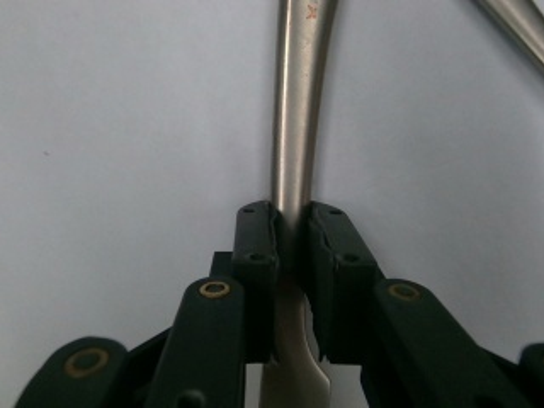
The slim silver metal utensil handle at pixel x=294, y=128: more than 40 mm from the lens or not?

Yep

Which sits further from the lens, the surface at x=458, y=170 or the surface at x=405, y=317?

surface at x=458, y=170

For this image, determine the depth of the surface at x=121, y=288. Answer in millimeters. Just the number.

110

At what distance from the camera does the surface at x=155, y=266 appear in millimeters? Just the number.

110

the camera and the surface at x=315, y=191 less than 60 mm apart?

Nope

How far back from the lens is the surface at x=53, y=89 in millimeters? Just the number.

102

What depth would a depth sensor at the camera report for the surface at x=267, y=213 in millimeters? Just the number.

87

